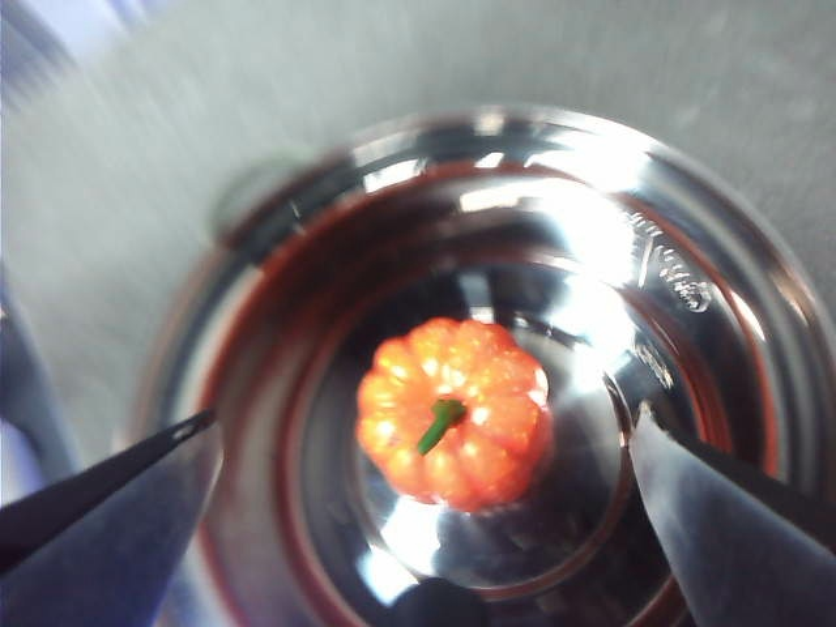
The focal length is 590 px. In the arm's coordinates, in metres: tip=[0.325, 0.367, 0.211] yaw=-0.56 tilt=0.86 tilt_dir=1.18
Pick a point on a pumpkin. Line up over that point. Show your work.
Pumpkin: pixel (453, 412)
Where the gripper would land: (474, 497)
Error right in the image ≈ -0.005 m
Error up in the image ≈ 0.027 m
Image right, in the arm's axes = (cos(yaw), sin(yaw)) = (cos(-0.56), sin(-0.56)) = (0.847, -0.531)
Image up, in the arm's axes = (-sin(yaw), cos(yaw)) = (0.531, 0.847)
Move = error right × image right + error up × image up = -0.005 × (0.847, -0.531) + 0.027 × (0.531, 0.847) = (0.010, 0.026) m
New position = tip + move = (0.325, 0.367) + (0.010, 0.026) = (0.335, 0.393) m
Distance to move = √(0.010² + 0.026²) = 0.028 m
Lined up to begin with (within 0.02 m)? 0.028 ≥ 0.02, so no
